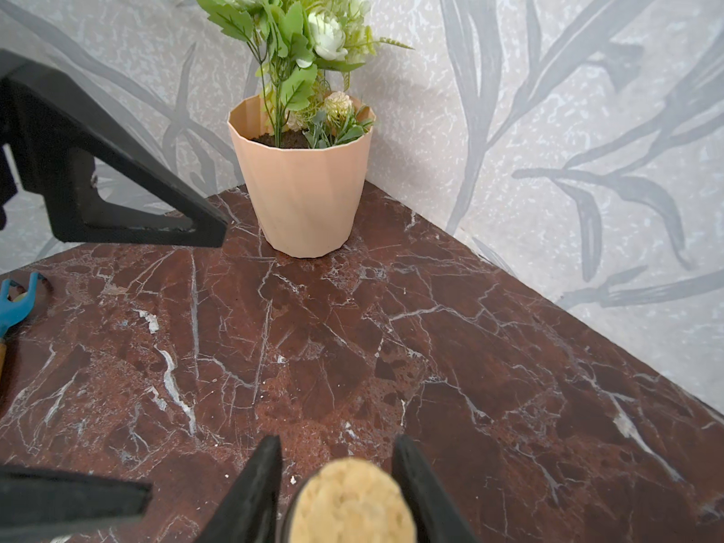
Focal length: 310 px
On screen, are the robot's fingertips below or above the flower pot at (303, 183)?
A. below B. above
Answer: A
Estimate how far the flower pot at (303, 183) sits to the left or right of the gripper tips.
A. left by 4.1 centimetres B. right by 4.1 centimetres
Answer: A
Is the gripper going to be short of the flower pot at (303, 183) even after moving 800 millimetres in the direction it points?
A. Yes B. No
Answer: B
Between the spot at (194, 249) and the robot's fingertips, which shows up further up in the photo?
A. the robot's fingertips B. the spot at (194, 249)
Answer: B
